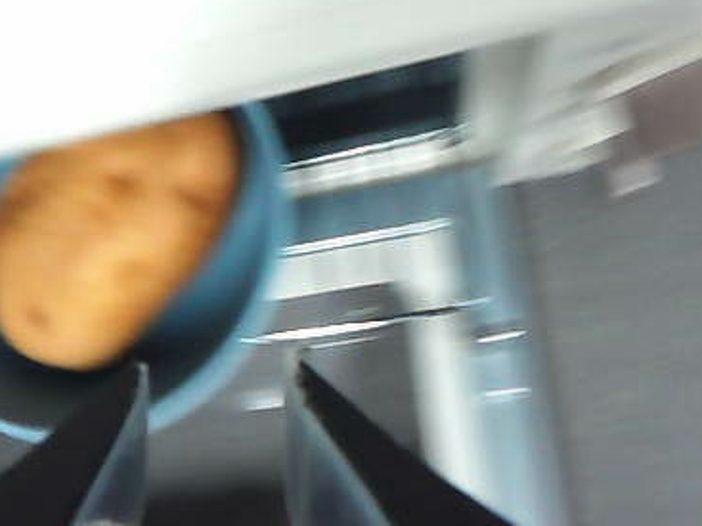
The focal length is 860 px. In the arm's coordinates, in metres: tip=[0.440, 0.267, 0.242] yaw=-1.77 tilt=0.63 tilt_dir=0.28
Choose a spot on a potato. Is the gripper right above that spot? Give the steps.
Potato: at (106, 238)
Going straight down, the gripper lands at: (398, 382)
Offset right in the picture: about -0.062 m
Offset up in the picture: about 0.039 m
Picture right, in the arm's axes = (cos(yaw), sin(yaw)) = (cos(-1.77), sin(-1.77)) = (-0.198, -0.980)
Picture up, in the arm's axes = (-sin(yaw), cos(yaw)) = (0.980, -0.198)
Move = offset right * picture right + offset up * picture up = -0.062 * (-0.198, -0.980) + 0.039 * (0.980, -0.198) = (0.050, 0.053) m
New position = tip + move = (0.440, 0.267) + (0.050, 0.053) = (0.490, 0.320) m
Length of the move = sqrt(0.050^2 + 0.053^2) = 0.073 m
Lined up (within 0.02 m)? 0.073 >= 0.02, so no
